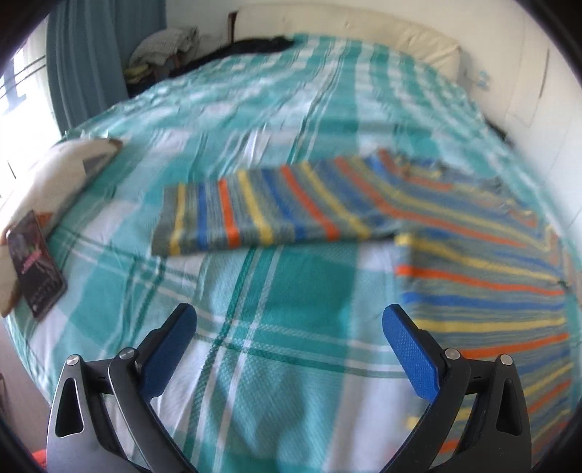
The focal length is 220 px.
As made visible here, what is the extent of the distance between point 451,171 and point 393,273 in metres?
0.257

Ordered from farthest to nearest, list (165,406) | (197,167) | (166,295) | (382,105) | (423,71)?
(423,71)
(382,105)
(197,167)
(166,295)
(165,406)

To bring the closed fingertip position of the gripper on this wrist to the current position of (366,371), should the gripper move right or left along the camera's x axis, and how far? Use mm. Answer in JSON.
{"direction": "right", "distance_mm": 56}

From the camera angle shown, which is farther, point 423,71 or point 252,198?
point 423,71

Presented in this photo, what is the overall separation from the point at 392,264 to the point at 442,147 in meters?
0.337

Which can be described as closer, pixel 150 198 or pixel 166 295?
pixel 166 295

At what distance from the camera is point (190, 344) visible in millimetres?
140

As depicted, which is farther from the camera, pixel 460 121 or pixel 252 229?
pixel 460 121

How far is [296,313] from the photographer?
16.0 centimetres

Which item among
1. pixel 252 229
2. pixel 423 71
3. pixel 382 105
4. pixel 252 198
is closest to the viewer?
pixel 252 229

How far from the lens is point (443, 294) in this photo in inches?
6.45

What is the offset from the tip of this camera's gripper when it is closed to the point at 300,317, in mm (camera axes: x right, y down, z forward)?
(9, 21, 28)

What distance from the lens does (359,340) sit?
0.485ft

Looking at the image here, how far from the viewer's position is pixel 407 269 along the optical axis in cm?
18.0

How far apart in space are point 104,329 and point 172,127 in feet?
1.158

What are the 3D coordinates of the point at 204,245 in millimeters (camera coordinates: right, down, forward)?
(-74, 3, 189)

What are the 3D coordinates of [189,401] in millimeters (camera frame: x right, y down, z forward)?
(-67, 108, 113)

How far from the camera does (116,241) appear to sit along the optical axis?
19.2 centimetres

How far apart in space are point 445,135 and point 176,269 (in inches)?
22.00

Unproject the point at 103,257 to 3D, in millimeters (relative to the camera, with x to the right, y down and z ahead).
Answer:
(-197, 16, 178)

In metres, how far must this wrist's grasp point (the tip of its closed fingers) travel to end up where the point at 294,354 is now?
0.044

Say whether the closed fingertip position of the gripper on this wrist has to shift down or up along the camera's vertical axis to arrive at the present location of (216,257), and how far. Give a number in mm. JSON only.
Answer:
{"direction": "up", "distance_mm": 22}

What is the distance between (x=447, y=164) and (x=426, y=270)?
25.9 cm

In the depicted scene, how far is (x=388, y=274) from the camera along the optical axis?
183mm

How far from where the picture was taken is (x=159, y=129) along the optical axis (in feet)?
1.106

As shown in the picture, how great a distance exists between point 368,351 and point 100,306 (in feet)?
0.760

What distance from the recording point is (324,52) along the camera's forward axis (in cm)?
92.7
